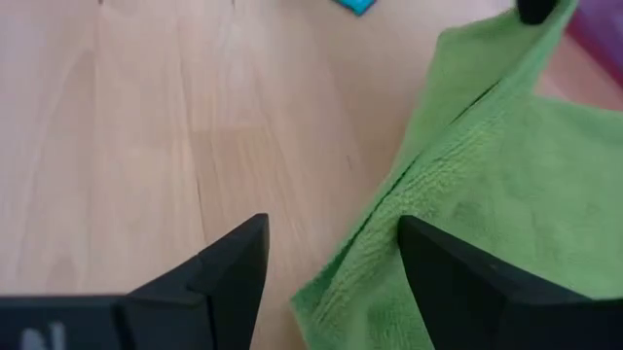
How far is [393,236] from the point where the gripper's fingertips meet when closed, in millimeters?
19

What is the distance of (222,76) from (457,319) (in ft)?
0.59

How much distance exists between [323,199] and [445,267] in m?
0.10

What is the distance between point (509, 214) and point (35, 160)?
24.9cm

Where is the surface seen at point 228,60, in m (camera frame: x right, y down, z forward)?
(-0.054, -0.073, 0.202)

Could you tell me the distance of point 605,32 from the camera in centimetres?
27.2

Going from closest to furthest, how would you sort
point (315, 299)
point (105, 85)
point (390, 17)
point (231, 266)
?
1. point (231, 266)
2. point (315, 299)
3. point (105, 85)
4. point (390, 17)

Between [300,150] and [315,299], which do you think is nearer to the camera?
[315,299]

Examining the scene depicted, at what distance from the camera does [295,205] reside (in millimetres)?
161

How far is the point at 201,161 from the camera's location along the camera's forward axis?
0.537 feet

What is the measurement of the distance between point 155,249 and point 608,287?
0.23m

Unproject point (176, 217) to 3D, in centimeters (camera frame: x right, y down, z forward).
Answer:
(-6.3, 2.0, 14.8)

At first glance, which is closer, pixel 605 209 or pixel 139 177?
pixel 139 177

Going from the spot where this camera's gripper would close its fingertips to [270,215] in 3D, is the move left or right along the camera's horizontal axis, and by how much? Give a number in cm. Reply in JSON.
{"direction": "left", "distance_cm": 3.1}

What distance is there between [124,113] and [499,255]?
0.21 m

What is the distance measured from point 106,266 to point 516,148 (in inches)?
9.42

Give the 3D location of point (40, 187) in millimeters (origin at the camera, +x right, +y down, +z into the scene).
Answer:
(-125, 6, 143)

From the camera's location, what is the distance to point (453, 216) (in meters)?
0.17

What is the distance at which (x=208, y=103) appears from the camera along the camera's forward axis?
183mm

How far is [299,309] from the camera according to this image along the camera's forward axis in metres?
0.13

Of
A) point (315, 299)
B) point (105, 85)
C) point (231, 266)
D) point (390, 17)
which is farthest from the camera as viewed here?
point (390, 17)

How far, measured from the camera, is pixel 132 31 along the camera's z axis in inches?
7.88

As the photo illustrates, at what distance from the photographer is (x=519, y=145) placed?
0.21 m

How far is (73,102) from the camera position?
0.550ft

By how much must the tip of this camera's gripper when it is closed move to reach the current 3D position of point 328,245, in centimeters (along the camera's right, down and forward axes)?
(-0.2, 1.6, 4.4)

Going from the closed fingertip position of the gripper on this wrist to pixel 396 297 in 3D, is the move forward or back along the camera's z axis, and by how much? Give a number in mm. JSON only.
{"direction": "forward", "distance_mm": 32}

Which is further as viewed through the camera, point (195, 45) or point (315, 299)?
point (195, 45)
